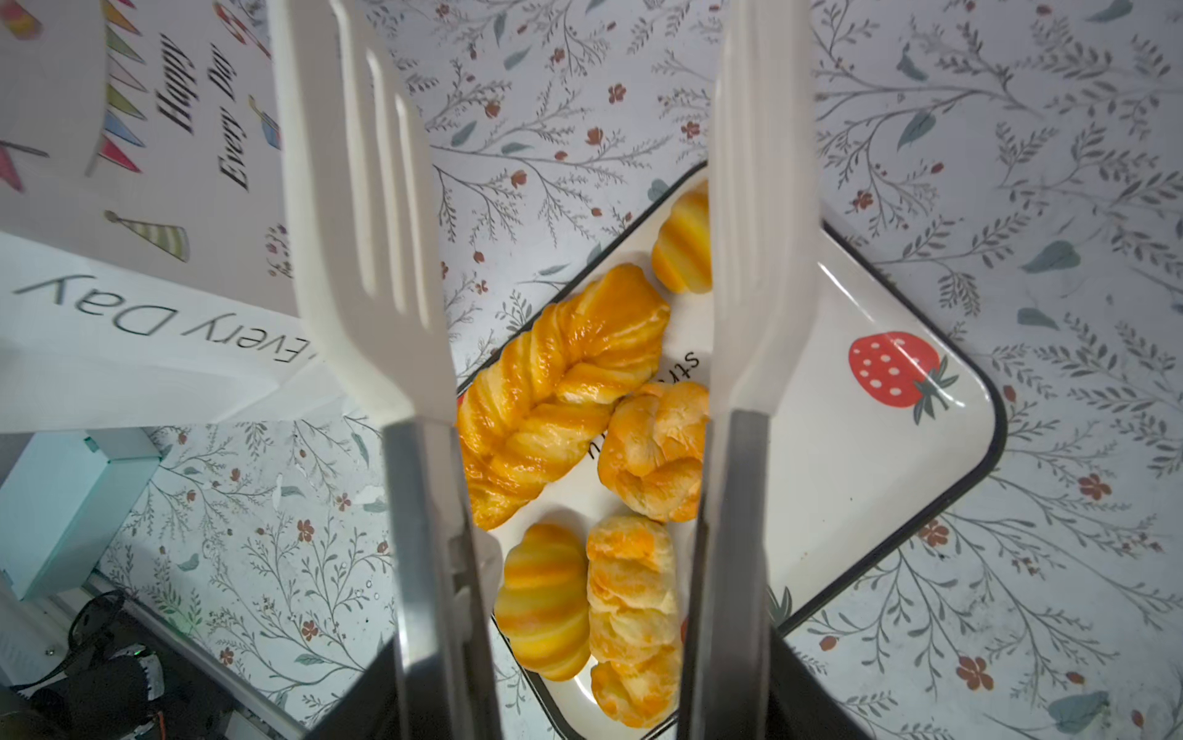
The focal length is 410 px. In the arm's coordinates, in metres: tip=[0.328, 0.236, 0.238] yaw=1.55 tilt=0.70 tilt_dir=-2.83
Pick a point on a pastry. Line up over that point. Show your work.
Pastry: at (655, 443)
Where the gripper would land: (655, 500)
Gap right in the image: about 0.000 m
Gap up in the image: about 0.033 m
Image right, in the arm's axes = (cos(yaw), sin(yaw)) = (cos(1.55), sin(1.55)) = (0.021, 1.000)
Image up, in the arm's axes = (-sin(yaw), cos(yaw)) = (-1.000, 0.021)
Move = gap right * image right + gap up * image up = 0.000 * (0.021, 1.000) + 0.033 * (-1.000, 0.021) = (-0.033, 0.001) m
New position = tip + move = (0.328, 0.236) + (-0.033, 0.001) = (0.295, 0.237) m
Length of the move = sqrt((-0.033)^2 + 0.001^2) = 0.033 m
Lined up before the move (within 0.02 m)? 0.033 >= 0.02, so no
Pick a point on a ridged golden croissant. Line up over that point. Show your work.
Ridged golden croissant: at (536, 407)
Where the gripper would land: (655, 500)
Gap right in the image: about -0.087 m
Gap up in the image: about 0.057 m
Image right, in the arm's axes = (cos(yaw), sin(yaw)) = (cos(1.55), sin(1.55)) = (0.021, 1.000)
Image up, in the arm's axes = (-sin(yaw), cos(yaw)) = (-1.000, 0.021)
Move = gap right * image right + gap up * image up = -0.087 * (0.021, 1.000) + 0.057 * (-1.000, 0.021) = (-0.059, -0.086) m
New position = tip + move = (0.328, 0.236) + (-0.059, -0.086) = (0.269, 0.150) m
Length of the move = sqrt((-0.059)^2 + (-0.086)^2) = 0.104 m
Lined up before the move (within 0.02 m)? 0.104 >= 0.02, so no
